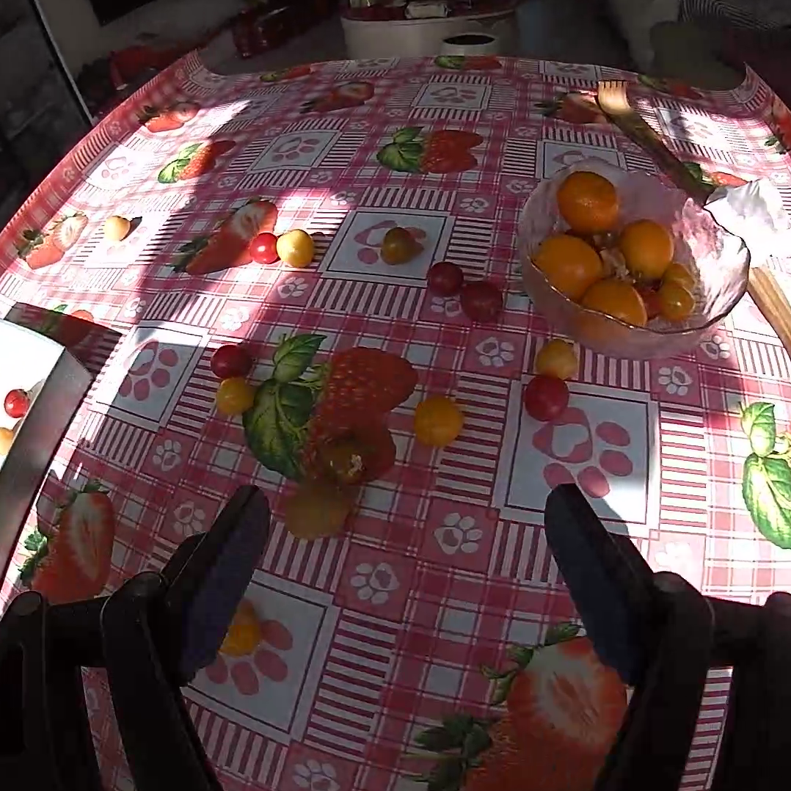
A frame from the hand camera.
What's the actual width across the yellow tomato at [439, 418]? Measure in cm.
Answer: 2.0 cm.
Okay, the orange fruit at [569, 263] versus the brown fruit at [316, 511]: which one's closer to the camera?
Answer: The brown fruit.
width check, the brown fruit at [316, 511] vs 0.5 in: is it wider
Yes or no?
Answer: Yes.
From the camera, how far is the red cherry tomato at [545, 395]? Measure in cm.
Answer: 19.0 cm.
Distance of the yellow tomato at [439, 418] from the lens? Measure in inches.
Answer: 7.5 in.
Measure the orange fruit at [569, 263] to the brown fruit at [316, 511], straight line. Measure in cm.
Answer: 16.3 cm.
